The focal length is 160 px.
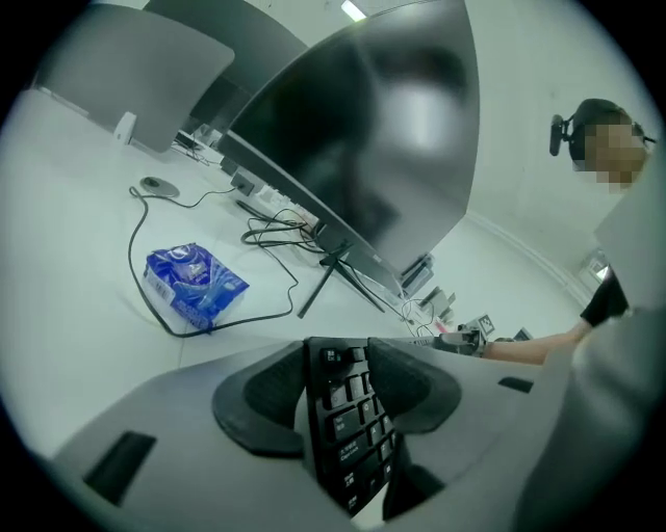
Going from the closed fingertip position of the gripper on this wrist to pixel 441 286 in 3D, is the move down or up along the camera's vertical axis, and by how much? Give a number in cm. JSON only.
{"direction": "down", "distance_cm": 42.0}

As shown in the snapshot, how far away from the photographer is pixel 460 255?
2.948 metres

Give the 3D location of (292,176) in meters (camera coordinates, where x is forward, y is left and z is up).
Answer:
(0.127, 0.038, 0.079)

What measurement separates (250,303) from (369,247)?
0.698 ft

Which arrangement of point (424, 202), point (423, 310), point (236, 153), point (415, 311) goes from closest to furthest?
1. point (236, 153)
2. point (424, 202)
3. point (415, 311)
4. point (423, 310)

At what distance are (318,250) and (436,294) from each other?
4.024 ft

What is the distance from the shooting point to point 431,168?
0.214 metres

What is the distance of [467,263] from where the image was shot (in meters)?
2.806

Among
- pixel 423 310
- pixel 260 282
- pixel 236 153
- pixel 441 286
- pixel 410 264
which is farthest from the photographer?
pixel 441 286

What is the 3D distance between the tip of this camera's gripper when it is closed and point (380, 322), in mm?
289

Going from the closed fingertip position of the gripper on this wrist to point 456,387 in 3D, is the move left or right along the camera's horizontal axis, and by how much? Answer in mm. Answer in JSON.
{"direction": "right", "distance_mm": 30}

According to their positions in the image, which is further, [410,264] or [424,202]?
[410,264]

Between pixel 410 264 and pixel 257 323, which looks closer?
pixel 257 323

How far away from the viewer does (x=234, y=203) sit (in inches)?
12.18

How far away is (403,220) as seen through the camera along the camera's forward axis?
0.283 metres

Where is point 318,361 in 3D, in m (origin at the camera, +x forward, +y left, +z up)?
(0.085, 0.010, -0.058)

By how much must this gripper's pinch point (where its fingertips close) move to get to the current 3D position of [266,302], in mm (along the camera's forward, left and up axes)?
(57, 85, 10)

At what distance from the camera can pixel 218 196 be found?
10.74 inches

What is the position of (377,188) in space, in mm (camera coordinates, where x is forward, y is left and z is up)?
(190, -55, 100)

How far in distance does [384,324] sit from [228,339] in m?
0.357

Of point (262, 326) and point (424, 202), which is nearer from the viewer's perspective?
point (262, 326)

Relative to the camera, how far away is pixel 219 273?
0.119m

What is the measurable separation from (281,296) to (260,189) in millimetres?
301

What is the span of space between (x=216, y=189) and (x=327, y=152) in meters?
0.319

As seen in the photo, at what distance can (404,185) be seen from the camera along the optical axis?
21.2cm

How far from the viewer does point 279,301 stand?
0.184 m

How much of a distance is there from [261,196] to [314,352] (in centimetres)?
43.0
